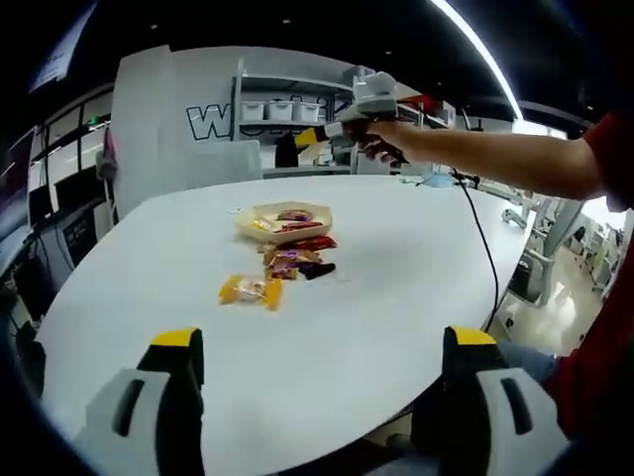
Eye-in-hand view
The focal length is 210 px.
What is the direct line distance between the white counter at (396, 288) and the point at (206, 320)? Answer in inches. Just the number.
9.5
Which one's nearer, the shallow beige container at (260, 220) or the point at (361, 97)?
point at (361, 97)
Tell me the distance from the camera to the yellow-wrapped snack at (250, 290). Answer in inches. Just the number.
9.1
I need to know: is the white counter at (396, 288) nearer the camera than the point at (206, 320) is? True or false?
false
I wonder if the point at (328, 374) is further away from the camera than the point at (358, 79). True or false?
false
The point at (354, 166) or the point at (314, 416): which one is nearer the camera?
point at (314, 416)
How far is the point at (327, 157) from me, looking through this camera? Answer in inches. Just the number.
101.2
